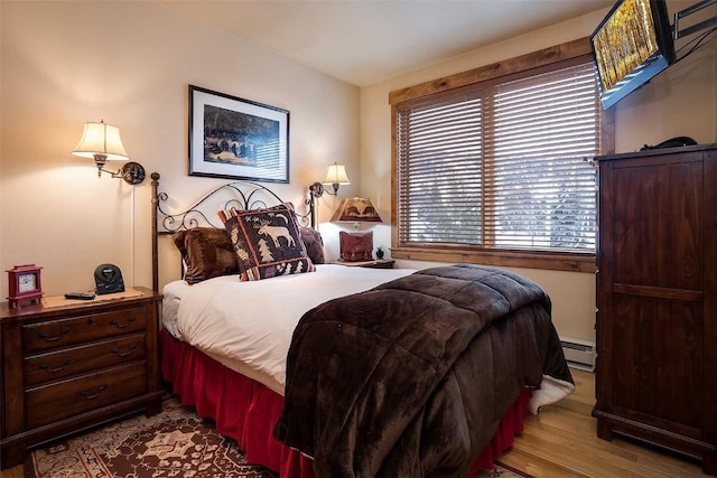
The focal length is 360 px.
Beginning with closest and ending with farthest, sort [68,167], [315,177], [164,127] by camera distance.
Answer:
1. [68,167]
2. [164,127]
3. [315,177]

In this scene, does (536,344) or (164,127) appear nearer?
(536,344)

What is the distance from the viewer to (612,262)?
6.10 feet

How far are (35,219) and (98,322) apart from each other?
77cm

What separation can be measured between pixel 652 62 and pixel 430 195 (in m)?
2.08

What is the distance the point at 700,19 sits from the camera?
7.77 feet

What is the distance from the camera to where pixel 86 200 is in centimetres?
228

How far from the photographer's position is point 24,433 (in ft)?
5.49

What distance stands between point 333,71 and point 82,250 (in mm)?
2800

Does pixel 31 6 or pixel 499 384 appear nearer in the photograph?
pixel 499 384

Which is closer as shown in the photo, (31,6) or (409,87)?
(31,6)

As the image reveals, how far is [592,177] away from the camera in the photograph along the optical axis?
9.08 feet

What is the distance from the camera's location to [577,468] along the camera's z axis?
1659 mm

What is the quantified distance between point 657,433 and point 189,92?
355 cm

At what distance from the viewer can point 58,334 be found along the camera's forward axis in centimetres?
178

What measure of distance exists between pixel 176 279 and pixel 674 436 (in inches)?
121

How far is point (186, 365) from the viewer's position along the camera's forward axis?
220cm

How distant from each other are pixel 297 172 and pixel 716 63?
10.4 feet

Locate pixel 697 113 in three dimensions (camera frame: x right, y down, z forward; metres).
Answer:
(2.22, -0.82, 2.37)

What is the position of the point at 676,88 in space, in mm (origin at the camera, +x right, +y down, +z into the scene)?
(2137, -1010, 2436)

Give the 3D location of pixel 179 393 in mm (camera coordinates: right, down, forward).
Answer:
(-1125, 973, 2279)

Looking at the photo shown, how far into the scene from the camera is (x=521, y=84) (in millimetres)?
3123

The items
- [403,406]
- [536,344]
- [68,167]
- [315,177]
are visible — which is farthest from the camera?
[315,177]
